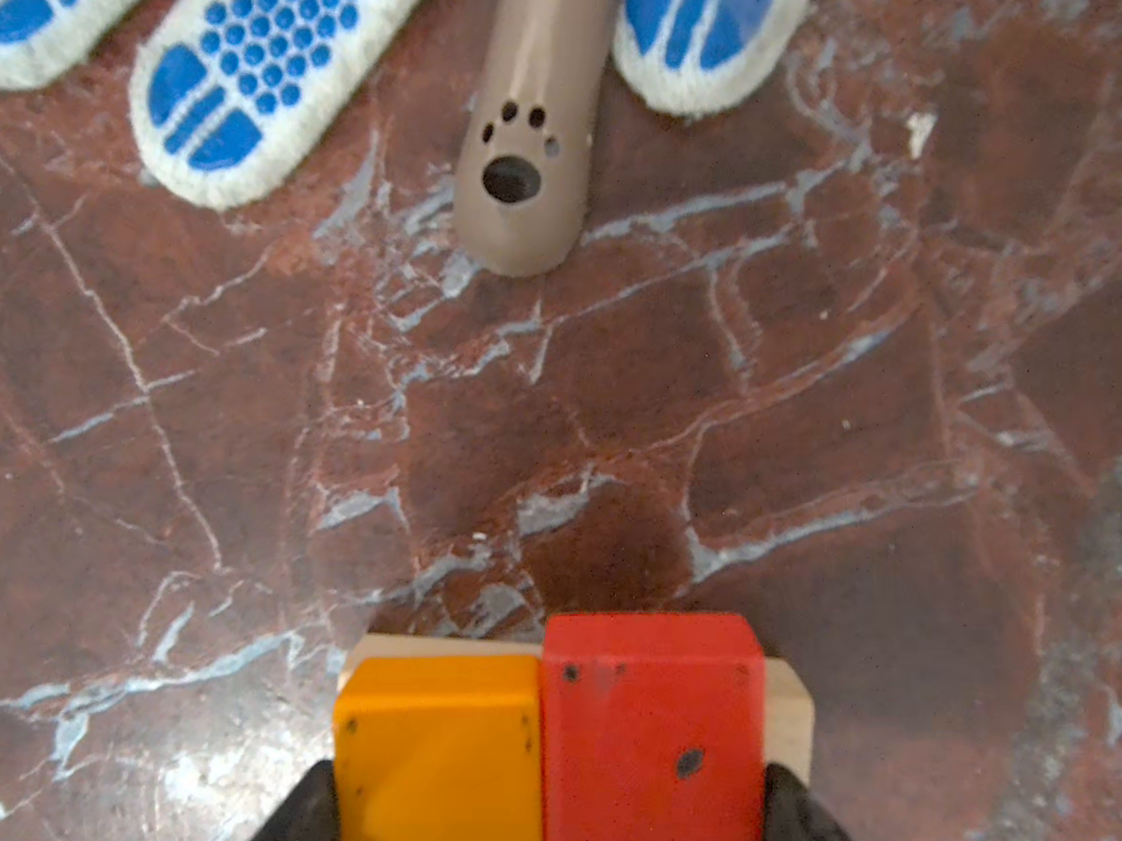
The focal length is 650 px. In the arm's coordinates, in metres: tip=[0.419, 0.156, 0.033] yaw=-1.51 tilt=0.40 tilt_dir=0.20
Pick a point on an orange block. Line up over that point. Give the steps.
Orange block: pixel (441, 798)
Where the gripper would land: (534, 792)
Error right in the image: about -0.012 m
Error up in the image: about 0.004 m
Image right, in the arm's axes = (cos(yaw), sin(yaw)) = (cos(-1.51), sin(-1.51)) = (0.061, -0.998)
Image up, in the arm's axes = (-sin(yaw), cos(yaw)) = (0.998, 0.061)
Move = error right * image right + error up * image up = -0.012 * (0.061, -0.998) + 0.004 * (0.998, 0.061) = (0.003, 0.012) m
Target = tip + move = (0.419, 0.156) + (0.003, 0.012) = (0.422, 0.168) m
Length of the move = sqrt(0.003^2 + 0.012^2) = 0.012 m
Lined up to begin with (within 0.02 m)? 0.012 < 0.02, so yes
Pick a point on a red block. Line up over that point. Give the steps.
Red block: pixel (649, 767)
Where the gripper would land: (534, 792)
Error right in the image: about 0.016 m
Error up in the image: about 0.008 m
Image right, in the arm's axes = (cos(yaw), sin(yaw)) = (cos(-1.51), sin(-1.51)) = (0.061, -0.998)
Image up, in the arm's axes = (-sin(yaw), cos(yaw)) = (0.998, 0.061)
Move = error right * image right + error up * image up = 0.016 * (0.061, -0.998) + 0.008 * (0.998, 0.061) = (0.009, -0.015) m
Target = tip + move = (0.419, 0.156) + (0.009, -0.015) = (0.428, 0.141) m
Length of the move = sqrt(0.009^2 + (-0.015)^2) = 0.017 m
Lined up to begin with (within 0.02 m)? 0.017 < 0.02, so yes
